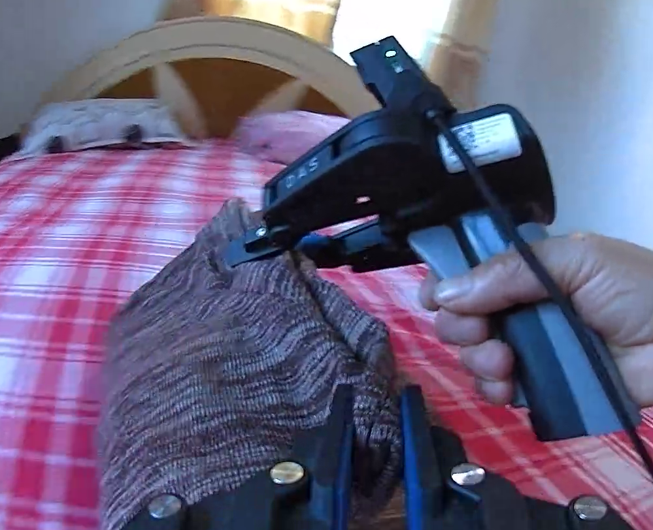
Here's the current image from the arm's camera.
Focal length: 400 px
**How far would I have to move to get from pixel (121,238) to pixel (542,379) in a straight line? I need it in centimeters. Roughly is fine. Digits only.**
55

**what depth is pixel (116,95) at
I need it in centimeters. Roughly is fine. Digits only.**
143

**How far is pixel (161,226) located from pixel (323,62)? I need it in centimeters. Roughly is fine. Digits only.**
131

